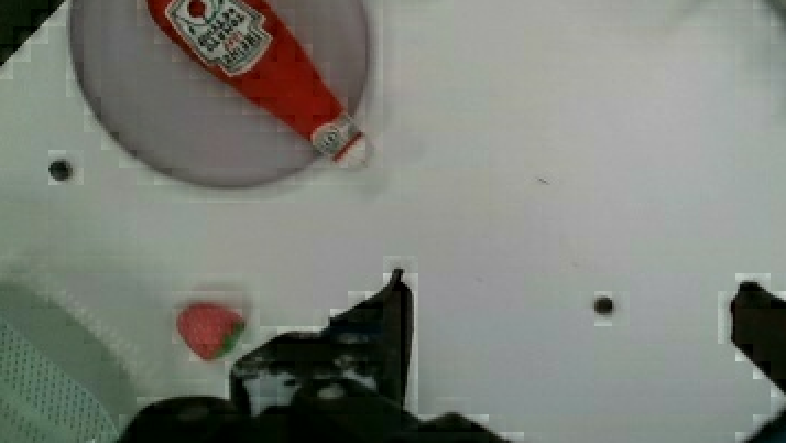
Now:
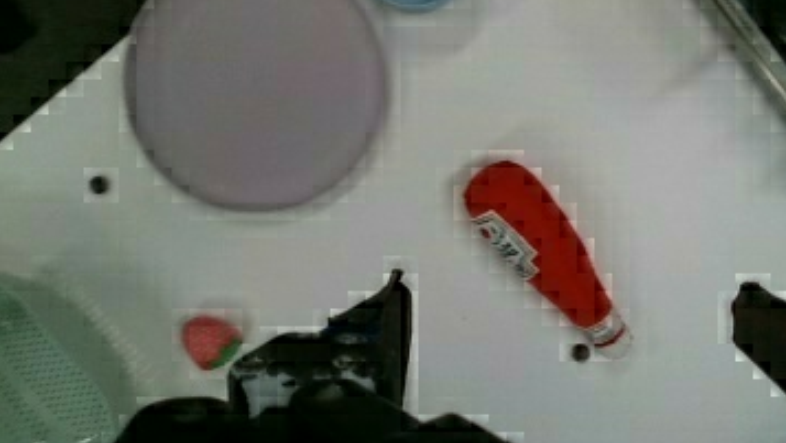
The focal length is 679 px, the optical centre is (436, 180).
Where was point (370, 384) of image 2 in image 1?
on the gripper
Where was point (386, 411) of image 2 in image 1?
on the gripper
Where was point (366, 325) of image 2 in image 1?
on the gripper
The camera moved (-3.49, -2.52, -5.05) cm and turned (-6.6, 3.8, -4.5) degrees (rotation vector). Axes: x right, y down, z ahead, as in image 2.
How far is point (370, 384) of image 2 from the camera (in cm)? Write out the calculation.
In image 1: it moves with the camera, so can't triangulate
Depth by eye ≈ 10.9 cm
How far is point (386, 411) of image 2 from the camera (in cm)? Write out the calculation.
In image 1: it moves with the camera, so can't triangulate
Depth by eye ≈ 10.0 cm
